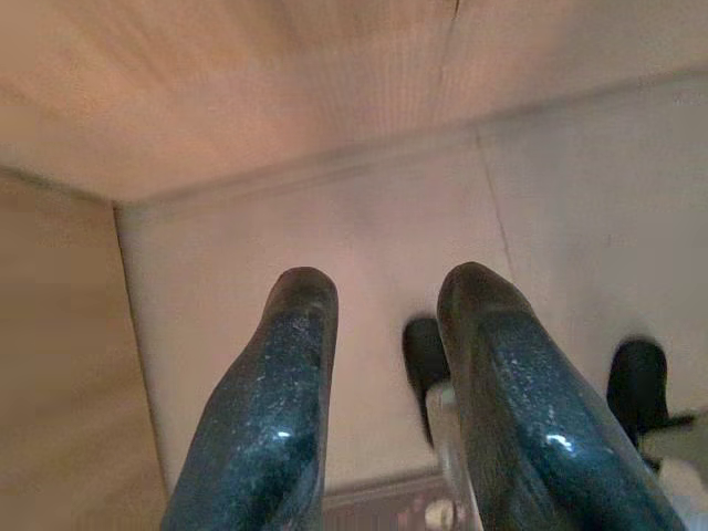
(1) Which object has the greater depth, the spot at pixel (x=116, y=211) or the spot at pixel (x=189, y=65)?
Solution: the spot at pixel (x=116, y=211)
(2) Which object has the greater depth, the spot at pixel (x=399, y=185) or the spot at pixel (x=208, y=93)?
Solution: the spot at pixel (x=399, y=185)
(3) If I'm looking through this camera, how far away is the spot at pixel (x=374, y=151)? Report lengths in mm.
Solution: 650 mm
